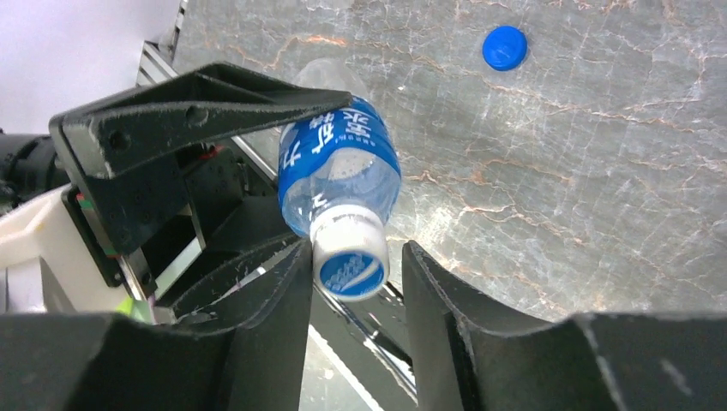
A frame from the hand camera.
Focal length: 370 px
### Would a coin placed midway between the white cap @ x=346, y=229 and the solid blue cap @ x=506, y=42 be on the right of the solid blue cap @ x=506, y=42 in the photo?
no

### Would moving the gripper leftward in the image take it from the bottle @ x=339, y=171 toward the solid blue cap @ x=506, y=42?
no

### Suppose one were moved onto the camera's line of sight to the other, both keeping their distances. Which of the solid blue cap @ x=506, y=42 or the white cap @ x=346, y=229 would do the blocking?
the white cap

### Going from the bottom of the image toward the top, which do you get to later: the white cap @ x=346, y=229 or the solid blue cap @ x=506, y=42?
the solid blue cap

